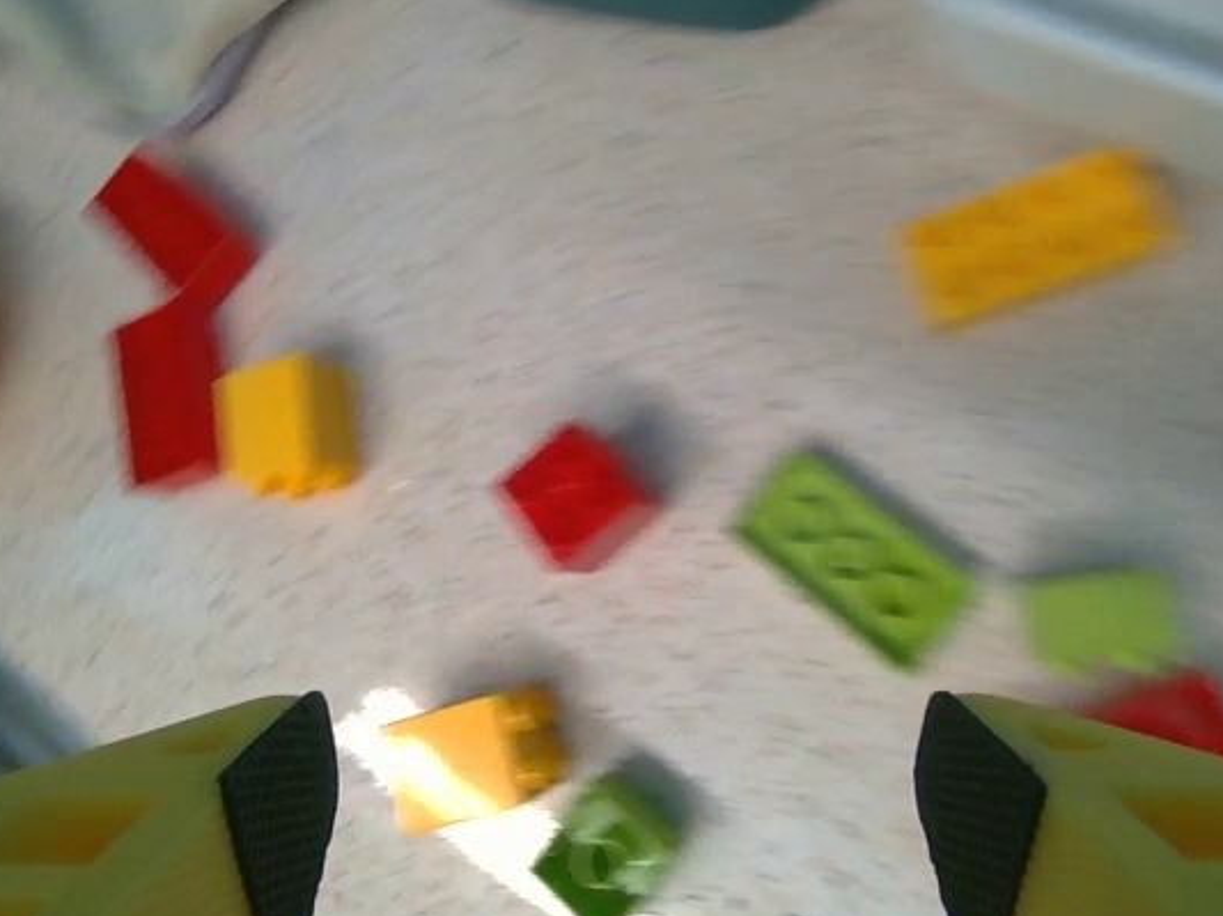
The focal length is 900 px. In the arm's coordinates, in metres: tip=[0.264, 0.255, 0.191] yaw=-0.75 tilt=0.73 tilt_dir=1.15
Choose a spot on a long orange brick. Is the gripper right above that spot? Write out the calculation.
Long orange brick: pixel (1033, 237)
Going straight down, the gripper lands at: (798, 657)
Error right in the image ≈ 0.072 m
Error up in the image ≈ 0.112 m
Image right, in the arm's axes = (cos(yaw), sin(yaw)) = (cos(-0.75), sin(-0.75)) = (0.732, -0.682)
Image up, in the arm's axes = (-sin(yaw), cos(yaw)) = (0.682, 0.732)
Move = error right × image right + error up × image up = 0.072 × (0.732, -0.682) + 0.112 × (0.682, 0.732) = (0.129, 0.033) m
New position = tip + move = (0.264, 0.255) + (0.129, 0.033) = (0.393, 0.288) m
Length of the move = √(0.129² + 0.033²) = 0.133 m
Lined up (within 0.02 m)? 0.133 ≥ 0.02, so no
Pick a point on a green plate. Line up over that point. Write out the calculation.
Green plate: pixel (859, 556)
Going straight down, the gripper lands at: (798, 657)
Error right in the image ≈ 0.019 m
Error up in the image ≈ 0.028 m
Image right, in the arm's axes = (cos(yaw), sin(yaw)) = (cos(-0.75), sin(-0.75)) = (0.732, -0.682)
Image up, in the arm's axes = (-sin(yaw), cos(yaw)) = (0.682, 0.732)
Move = error right × image right + error up × image up = 0.019 × (0.732, -0.682) + 0.028 × (0.682, 0.732) = (0.033, 0.008) m
New position = tip + move = (0.264, 0.255) + (0.033, 0.008) = (0.297, 0.263) m
Length of the move = √(0.033² + 0.008²) = 0.034 m
Lined up to begin with (within 0.02 m)? 0.034 ≥ 0.02, so no
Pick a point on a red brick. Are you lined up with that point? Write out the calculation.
Red brick: pixel (581, 497)
Going straight down, the gripper lands at: (798, 657)
Error right in the image ≈ -0.054 m
Error up in the image ≈ 0.044 m
Image right, in the arm's axes = (cos(yaw), sin(yaw)) = (cos(-0.75), sin(-0.75)) = (0.732, -0.682)
Image up, in the arm's axes = (-sin(yaw), cos(yaw)) = (0.682, 0.732)
Move = error right × image right + error up × image up = -0.054 × (0.732, -0.682) + 0.044 × (0.682, 0.732) = (-0.010, 0.069) m
New position = tip + move = (0.264, 0.255) + (-0.010, 0.069) = (0.254, 0.324) m
Length of the move = √((-0.010)² + 0.069²) = 0.070 m
Lined up (within 0.02 m)? 0.070 ≥ 0.02, so no
